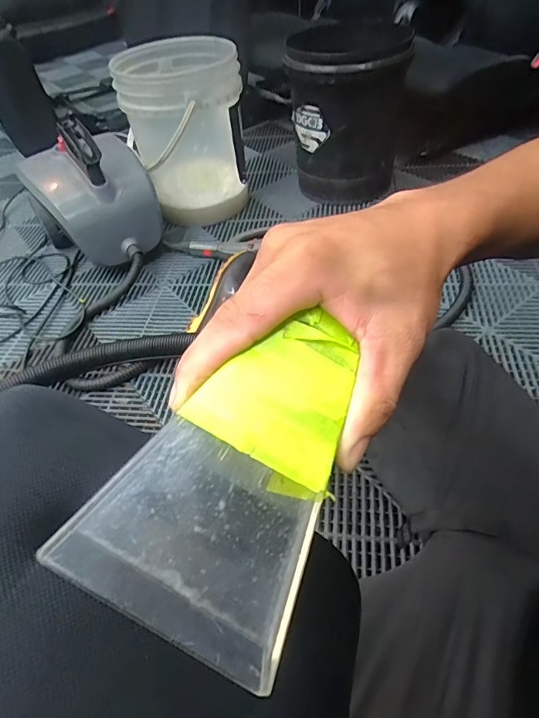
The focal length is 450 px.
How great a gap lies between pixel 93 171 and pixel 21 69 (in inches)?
18.13

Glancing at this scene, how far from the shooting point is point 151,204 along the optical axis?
102.4 centimetres

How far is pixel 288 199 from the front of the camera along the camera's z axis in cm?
122.2

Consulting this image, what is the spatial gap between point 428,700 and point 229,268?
71.2 cm

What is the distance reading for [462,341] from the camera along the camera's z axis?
607 mm

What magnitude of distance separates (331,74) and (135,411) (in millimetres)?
793

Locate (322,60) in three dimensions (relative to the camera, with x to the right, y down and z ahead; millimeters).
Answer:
(111, -626, 941)

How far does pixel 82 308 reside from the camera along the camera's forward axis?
965mm

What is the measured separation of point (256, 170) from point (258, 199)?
160 millimetres

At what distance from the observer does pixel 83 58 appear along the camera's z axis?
2.139 m

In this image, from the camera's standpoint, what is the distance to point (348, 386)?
0.194 m

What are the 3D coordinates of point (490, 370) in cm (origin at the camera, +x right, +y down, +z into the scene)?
(29.4, 1.6, 59.6)

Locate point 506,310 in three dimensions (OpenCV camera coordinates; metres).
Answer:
(0.455, -0.092, 0.860)

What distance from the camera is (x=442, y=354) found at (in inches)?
23.13

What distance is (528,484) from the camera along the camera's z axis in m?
0.502

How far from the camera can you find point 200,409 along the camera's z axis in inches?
6.92

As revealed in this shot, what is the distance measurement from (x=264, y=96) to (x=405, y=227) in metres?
1.457

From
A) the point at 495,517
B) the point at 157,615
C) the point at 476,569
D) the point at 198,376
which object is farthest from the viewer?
the point at 495,517

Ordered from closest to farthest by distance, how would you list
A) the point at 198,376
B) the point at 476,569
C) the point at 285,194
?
1. the point at 198,376
2. the point at 476,569
3. the point at 285,194

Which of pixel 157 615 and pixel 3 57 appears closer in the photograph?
pixel 157 615

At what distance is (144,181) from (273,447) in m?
0.974

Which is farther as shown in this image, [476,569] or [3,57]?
[3,57]
